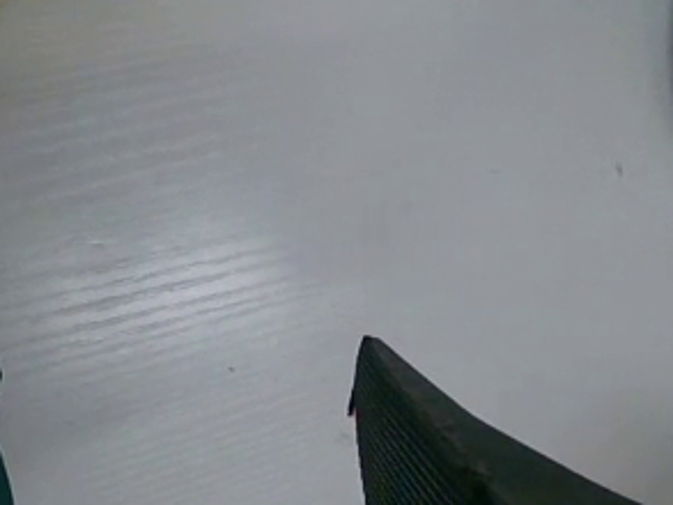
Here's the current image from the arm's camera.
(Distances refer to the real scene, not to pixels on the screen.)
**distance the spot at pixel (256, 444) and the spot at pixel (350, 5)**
13.4 cm

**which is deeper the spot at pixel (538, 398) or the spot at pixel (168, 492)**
the spot at pixel (538, 398)

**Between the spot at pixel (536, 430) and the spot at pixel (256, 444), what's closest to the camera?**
the spot at pixel (256, 444)

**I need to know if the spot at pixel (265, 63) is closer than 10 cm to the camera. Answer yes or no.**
no

